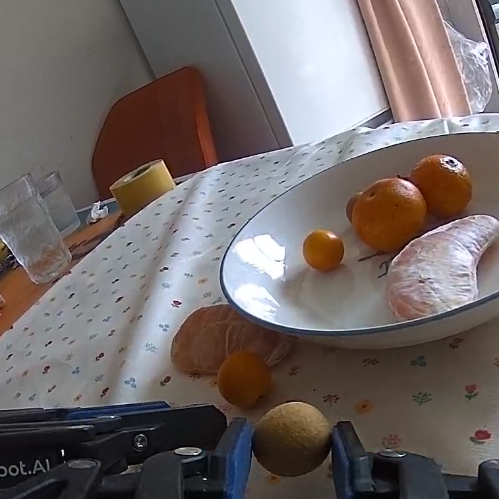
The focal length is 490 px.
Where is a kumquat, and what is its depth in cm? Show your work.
Pixel: (244, 379)
Endpoints: (224, 360), (262, 399)
Span in the image = √((262 − 224)² + (399 − 360)²) = 54 px
True span ≈ 2.5 cm
Depth = focal length × true span / span in the image = 490 × 2.5 / 54 = 22.7 cm
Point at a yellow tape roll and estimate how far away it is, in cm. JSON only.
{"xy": [144, 184], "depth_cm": 57.2}
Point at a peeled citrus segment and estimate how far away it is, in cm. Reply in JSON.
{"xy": [439, 267], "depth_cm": 21.4}
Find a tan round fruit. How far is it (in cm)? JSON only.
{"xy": [292, 438], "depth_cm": 13.1}
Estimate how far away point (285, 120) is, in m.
1.006
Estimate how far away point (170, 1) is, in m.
0.994
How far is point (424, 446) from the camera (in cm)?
17.0
